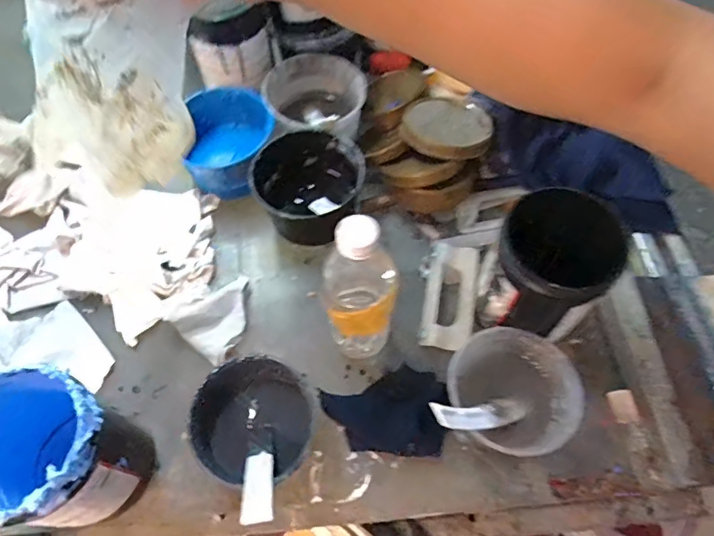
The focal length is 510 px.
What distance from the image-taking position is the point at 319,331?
56.0 cm

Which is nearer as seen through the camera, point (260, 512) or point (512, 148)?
point (260, 512)

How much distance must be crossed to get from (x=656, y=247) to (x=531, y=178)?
15.5 cm

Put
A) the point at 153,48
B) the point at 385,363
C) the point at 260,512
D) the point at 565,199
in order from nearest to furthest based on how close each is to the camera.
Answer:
1. the point at 153,48
2. the point at 260,512
3. the point at 565,199
4. the point at 385,363

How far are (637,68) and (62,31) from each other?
334 mm

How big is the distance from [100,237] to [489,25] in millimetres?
490

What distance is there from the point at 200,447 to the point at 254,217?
0.925ft

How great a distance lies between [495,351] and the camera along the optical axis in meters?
0.500

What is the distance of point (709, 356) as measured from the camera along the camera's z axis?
0.501 metres

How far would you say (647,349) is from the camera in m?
0.544

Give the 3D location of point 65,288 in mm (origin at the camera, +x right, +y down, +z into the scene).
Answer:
(-331, 24, 575)

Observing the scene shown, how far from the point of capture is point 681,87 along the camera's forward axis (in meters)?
0.268

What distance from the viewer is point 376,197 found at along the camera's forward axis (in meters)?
0.622

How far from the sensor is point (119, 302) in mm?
565

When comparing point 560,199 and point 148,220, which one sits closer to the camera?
point 560,199

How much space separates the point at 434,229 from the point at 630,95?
0.330m

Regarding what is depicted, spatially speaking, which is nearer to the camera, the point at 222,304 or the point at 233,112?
the point at 222,304

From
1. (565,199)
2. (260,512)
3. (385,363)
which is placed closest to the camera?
(260,512)

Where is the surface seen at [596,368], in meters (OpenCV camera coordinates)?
(0.261, 0.110, 0.561)

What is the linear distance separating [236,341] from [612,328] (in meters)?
0.405

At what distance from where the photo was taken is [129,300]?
0.564 meters

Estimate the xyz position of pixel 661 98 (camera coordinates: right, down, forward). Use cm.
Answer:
(16.6, -9.2, 27.6)

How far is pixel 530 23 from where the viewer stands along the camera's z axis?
29.0cm
